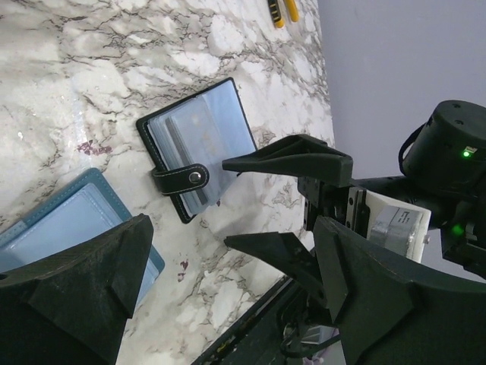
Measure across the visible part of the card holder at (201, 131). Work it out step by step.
True span ≈ 9.9 cm
Opposite edges: (180, 101), (222, 193)
Span in pixels = √((222 − 180)² + (193 − 101)²) = 101 px
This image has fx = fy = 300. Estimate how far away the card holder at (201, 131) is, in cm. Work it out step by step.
Distance = focal length × true span / span in pixels = 300 × 9.9 / 101 = 29.4 cm
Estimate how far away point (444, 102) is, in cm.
23.9
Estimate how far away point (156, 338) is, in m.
0.250
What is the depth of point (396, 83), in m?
0.636
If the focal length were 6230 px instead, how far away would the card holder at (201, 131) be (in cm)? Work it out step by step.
Distance = focal length × true span / span in pixels = 6230 × 9.9 / 101 = 610.7 cm
